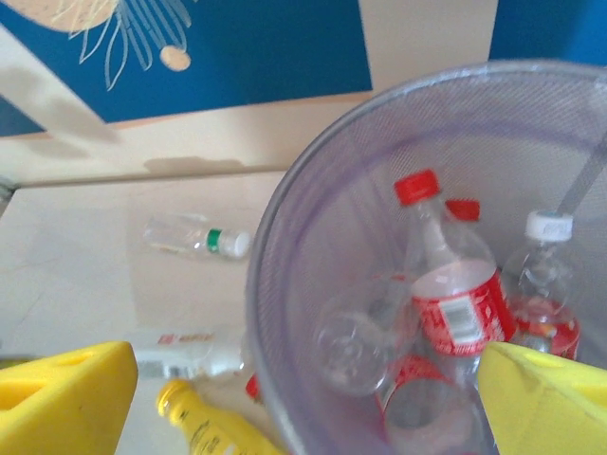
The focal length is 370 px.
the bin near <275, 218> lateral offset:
left 0.018 m
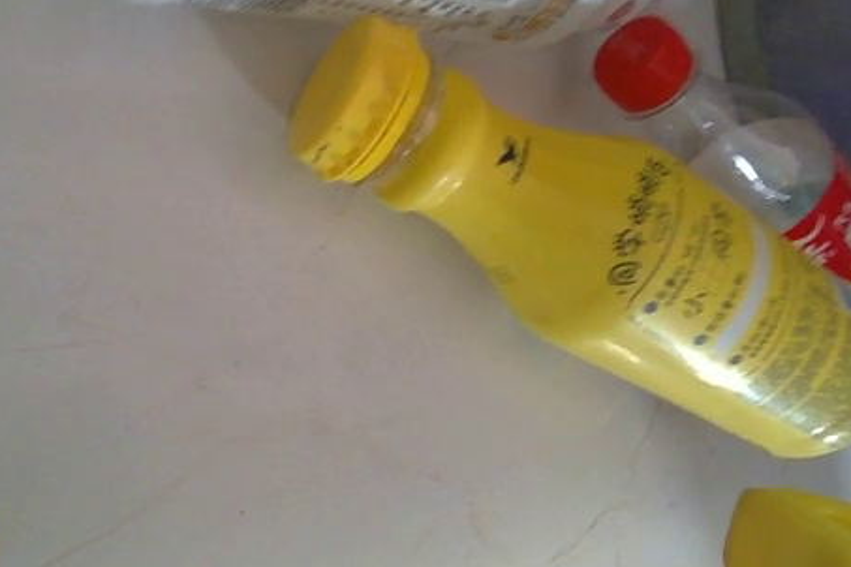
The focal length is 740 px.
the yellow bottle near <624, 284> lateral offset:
right 0.072 m
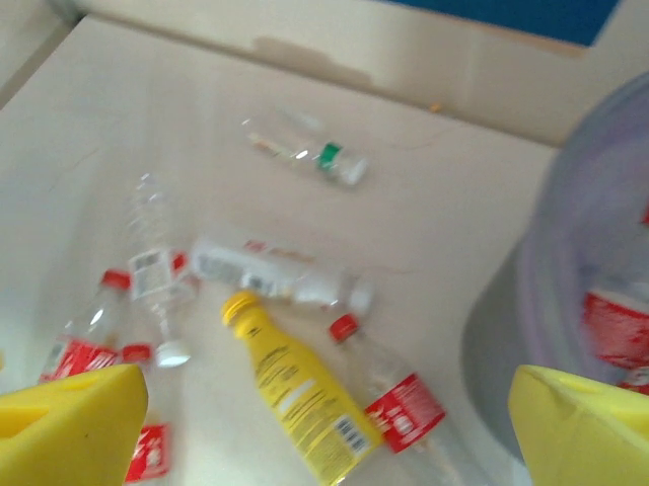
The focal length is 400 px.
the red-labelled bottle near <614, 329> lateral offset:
right 0.225 m
